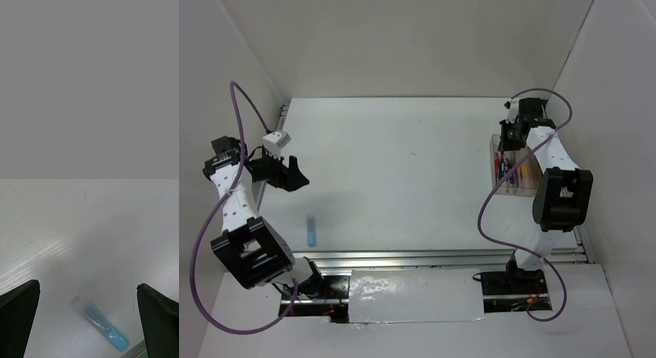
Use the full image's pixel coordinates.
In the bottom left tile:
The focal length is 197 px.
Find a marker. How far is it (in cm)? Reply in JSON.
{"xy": [100, 323], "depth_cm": 32.5}
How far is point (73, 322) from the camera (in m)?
0.32
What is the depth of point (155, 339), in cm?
10.3
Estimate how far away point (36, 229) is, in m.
0.31
